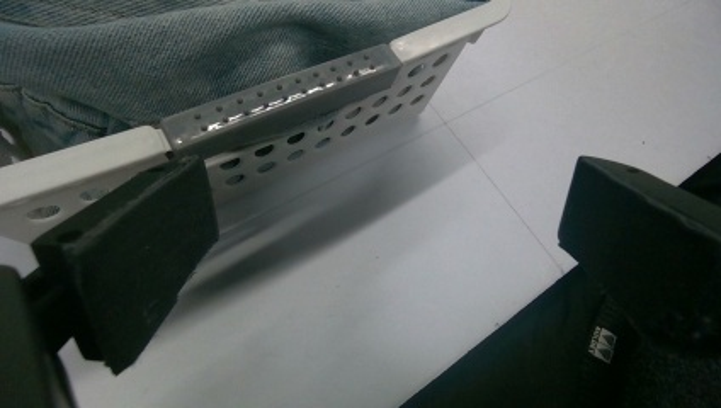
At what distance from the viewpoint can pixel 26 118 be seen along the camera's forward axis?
0.454ft

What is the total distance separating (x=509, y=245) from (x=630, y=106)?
0.15 metres

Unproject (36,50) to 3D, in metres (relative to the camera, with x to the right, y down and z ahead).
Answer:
(-0.087, -0.042, 0.099)

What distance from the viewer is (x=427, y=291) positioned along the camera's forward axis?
0.18m

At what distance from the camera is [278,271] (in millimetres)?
172

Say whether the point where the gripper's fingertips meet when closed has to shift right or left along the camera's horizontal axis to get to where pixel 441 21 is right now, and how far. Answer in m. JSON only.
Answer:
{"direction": "right", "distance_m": 0.025}

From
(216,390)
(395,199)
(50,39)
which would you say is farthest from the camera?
(395,199)

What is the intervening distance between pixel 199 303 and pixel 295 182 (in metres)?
0.07

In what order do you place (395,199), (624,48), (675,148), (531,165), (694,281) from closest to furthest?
(694,281) < (395,199) < (531,165) < (675,148) < (624,48)

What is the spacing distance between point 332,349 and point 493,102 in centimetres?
17.7

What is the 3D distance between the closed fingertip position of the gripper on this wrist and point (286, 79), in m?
0.04

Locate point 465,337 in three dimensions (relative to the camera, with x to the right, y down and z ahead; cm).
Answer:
(4.9, 6.3, 17.3)

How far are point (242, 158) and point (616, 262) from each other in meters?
0.12

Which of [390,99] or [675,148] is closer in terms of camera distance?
[390,99]

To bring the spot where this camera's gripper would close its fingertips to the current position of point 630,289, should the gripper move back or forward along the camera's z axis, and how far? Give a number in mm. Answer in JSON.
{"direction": "back", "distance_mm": 34}

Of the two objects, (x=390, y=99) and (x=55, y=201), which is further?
(x=390, y=99)

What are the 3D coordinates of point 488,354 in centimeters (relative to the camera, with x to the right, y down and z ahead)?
(6.0, 7.0, 17.2)

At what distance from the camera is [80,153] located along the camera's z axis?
9.5 cm

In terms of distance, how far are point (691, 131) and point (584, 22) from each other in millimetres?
110

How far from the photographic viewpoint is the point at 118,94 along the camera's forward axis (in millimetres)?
110

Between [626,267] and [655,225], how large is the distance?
11 millimetres

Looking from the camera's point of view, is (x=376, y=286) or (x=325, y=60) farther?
(x=376, y=286)

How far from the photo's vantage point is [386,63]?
123 mm

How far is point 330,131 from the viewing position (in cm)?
16.9

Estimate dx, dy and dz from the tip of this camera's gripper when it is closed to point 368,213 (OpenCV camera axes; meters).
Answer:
(-0.001, 0.009, 0.084)

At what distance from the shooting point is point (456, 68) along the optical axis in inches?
9.54

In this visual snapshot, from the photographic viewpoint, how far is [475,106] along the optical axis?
0.23 m
